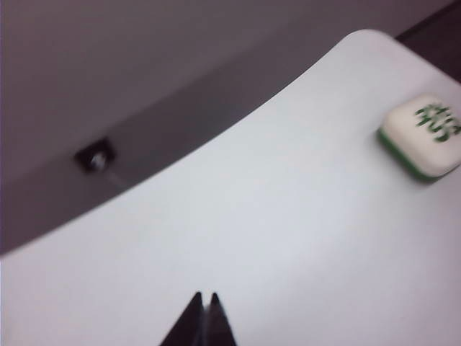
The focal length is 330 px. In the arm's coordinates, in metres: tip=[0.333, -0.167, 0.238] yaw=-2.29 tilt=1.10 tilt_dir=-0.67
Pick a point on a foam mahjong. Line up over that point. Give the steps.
Foam mahjong: at (425, 135)
Where the gripper would land: below the image
Gap right in the image ≈ 0.221 m
Gap up in the image ≈ 0.253 m
Image right, in the arm's axes = (cos(yaw), sin(yaw)) = (cos(-2.29), sin(-2.29)) = (-0.659, -0.752)
Image up, in the arm's axes = (-sin(yaw), cos(yaw)) = (0.752, -0.659)
Move = gap right × image right + gap up × image up = 0.221 × (-0.659, -0.752) + 0.253 × (0.752, -0.659) = (0.045, -0.333) m
Target = tip + move = (0.333, -0.167) + (0.045, -0.333) = (0.378, -0.500) m
Length of the move = √(0.045² + (-0.333)²) = 0.336 m
Lined up already (within 0.02 m)? 0.336 ≥ 0.02, so no
